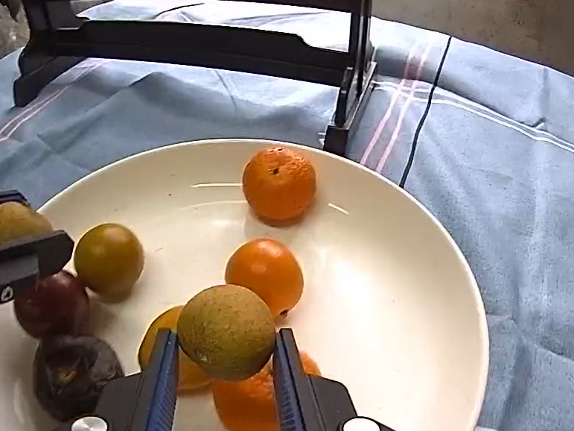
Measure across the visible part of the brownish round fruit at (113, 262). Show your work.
True span ≈ 3.7 cm
Edge pixels: (80, 237), (137, 280)
Apparent span = √((137 - 80)² + (280 - 237)²) = 71 px
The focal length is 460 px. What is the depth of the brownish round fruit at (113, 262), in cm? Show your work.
Depth = focal length · true span / apparent span = 460 · 3.7 / 71 = 24.0 cm
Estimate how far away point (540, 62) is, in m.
0.789
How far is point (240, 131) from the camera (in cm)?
37.4
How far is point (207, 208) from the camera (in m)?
0.290
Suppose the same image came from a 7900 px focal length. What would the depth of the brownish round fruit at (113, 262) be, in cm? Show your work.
Depth = focal length · true span / apparent span = 7900 · 3.7 / 71 = 411.7 cm
